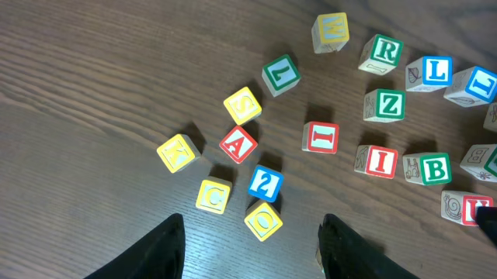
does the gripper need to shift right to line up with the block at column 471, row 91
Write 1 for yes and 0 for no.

1

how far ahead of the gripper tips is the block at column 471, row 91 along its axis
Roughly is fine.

18 centimetres

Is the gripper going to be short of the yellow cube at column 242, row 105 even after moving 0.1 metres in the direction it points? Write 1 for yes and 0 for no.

1

